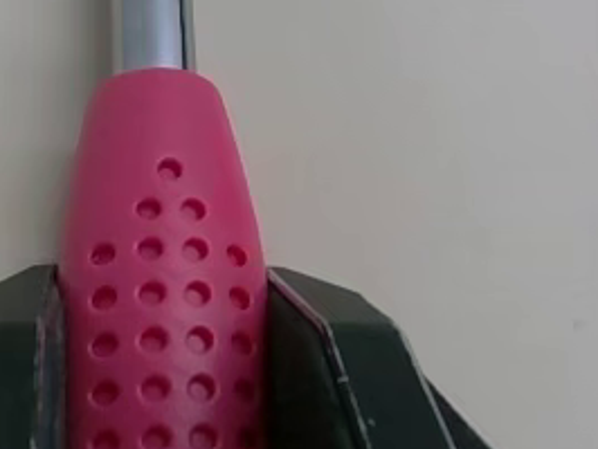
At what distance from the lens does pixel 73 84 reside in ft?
0.335

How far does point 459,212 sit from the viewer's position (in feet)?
0.340

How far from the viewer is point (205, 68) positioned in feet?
0.346

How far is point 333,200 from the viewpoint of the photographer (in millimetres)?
98

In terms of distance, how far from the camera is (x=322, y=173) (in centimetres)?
10.0

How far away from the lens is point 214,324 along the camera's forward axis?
0.271ft

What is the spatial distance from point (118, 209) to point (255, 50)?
0.030 metres

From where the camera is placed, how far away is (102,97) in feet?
0.323

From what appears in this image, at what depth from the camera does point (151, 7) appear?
104 millimetres

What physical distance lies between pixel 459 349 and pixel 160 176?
1.41 inches

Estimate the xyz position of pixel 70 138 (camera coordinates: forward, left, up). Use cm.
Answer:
(9.8, 2.6, 1.0)

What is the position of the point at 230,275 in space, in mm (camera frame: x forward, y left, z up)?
(86, 7, -5)

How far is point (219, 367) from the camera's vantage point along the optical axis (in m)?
0.081

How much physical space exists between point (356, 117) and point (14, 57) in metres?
0.041

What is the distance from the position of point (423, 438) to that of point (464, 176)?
0.157 ft

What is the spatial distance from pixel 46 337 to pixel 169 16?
48 millimetres

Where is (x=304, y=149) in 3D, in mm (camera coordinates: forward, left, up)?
(101, 0, 8)
